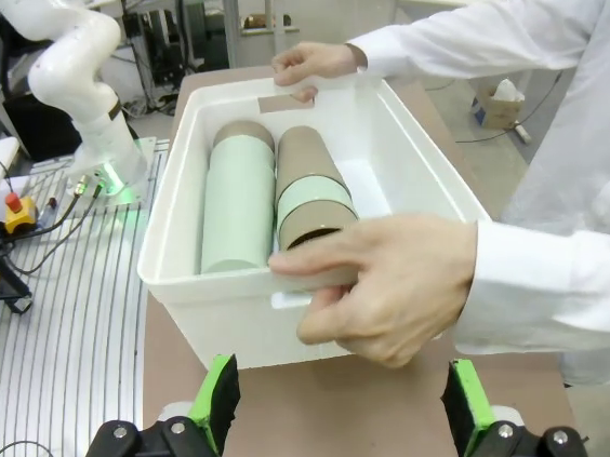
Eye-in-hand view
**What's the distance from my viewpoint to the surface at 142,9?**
approx. 184.2 cm

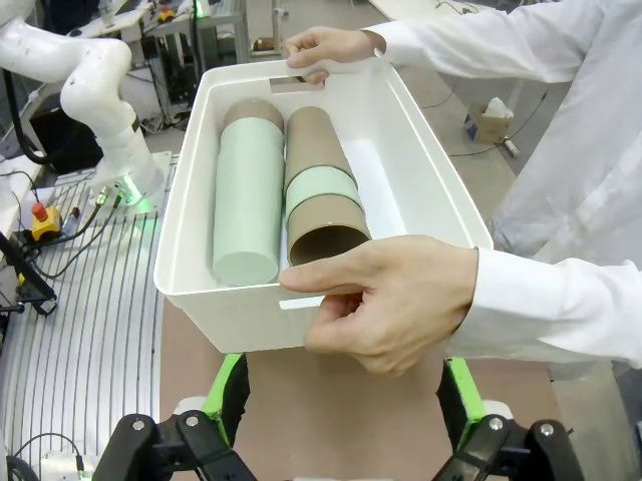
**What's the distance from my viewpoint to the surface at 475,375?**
approx. 49.1 cm

